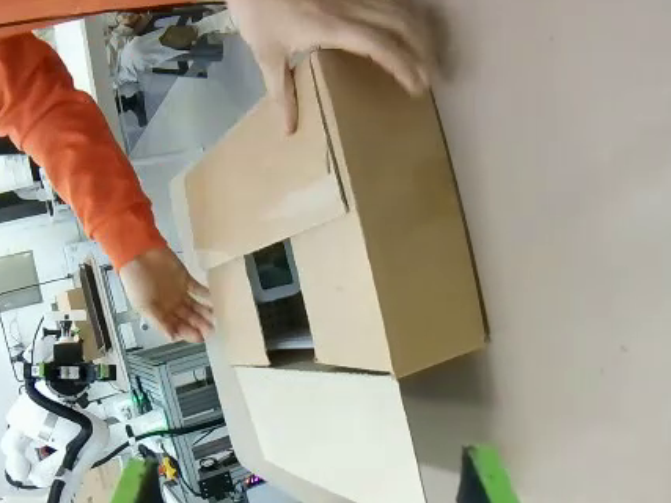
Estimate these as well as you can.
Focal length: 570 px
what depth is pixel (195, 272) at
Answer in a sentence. It's 104.5 cm away.
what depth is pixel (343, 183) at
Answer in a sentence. It's 39.4 cm away.
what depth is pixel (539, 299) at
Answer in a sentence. It's 40.0 cm away.
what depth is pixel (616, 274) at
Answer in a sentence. It's 34.1 cm away.
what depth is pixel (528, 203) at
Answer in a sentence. It's 39.5 cm away.
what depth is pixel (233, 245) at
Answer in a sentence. It's 58.0 cm away.
